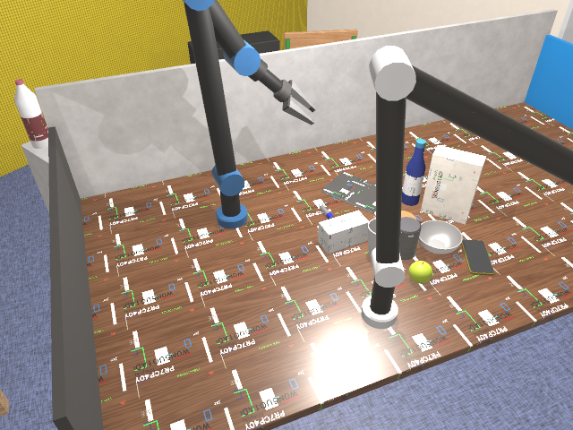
[request] Work out how far the bowl located at (440, 236) is from the camera's viewpoint.
[reply] The distance from the camera to the bowl located at (440, 236) is 1.47 m.
[request] how far away is the book located at (353, 191) from the camera in this shot
[reply] The z-distance from the camera to the book located at (353, 191) is 1.65 m.
[request] Compute the depth of the phone located at (477, 257) in camera coordinates.
[reply] The camera is separated from the phone located at (477, 257) by 1.40 m.
[request] How far back from the lens is the box located at (343, 231)?
[reply] From the look of it, the box located at (343, 231) is 1.40 m from the camera.
[request] How much is the distance from the book located at (353, 191) to the box located at (343, 231)?
[reply] As the crow flies, the book located at (353, 191) to the box located at (343, 231) is 0.29 m.
[request] When you look at this picture and think about how far things are from the camera, which would you say is nearer, the spot at pixel (389, 116) or the spot at pixel (523, 341)?
[reply] Looking at the spot at pixel (389, 116) and the spot at pixel (523, 341), what sits nearer the lens is the spot at pixel (389, 116).
[request] I'd like to know the distance between the bowl located at (440, 236) and the spot at pixel (523, 341).
[reply] The bowl located at (440, 236) and the spot at pixel (523, 341) sit about 0.95 m from each other.
[request] Which is the more faraway one, the spot at pixel (118, 355) or the spot at pixel (534, 159)?
[reply] Out of the spot at pixel (118, 355) and the spot at pixel (534, 159), the one further from the camera is the spot at pixel (118, 355).
